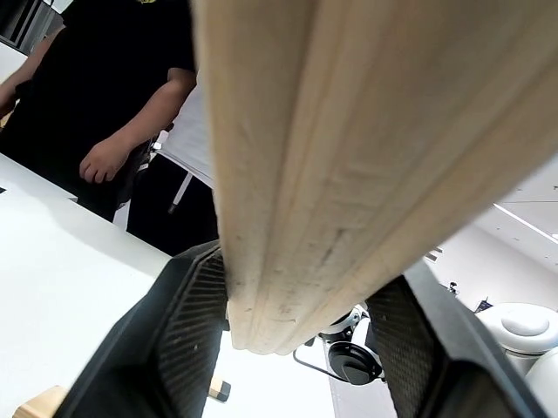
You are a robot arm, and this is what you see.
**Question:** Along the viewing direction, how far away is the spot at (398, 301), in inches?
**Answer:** Roughly 2.5 in

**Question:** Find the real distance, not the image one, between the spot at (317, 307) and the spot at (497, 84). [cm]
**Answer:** Roughly 6.8 cm

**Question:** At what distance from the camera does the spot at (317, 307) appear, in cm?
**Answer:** Roughly 8.3 cm

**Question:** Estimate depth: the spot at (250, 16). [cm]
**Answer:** Roughly 3.6 cm

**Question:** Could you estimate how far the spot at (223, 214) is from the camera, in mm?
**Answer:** Roughly 58 mm

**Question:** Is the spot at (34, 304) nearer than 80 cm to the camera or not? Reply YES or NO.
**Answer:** YES

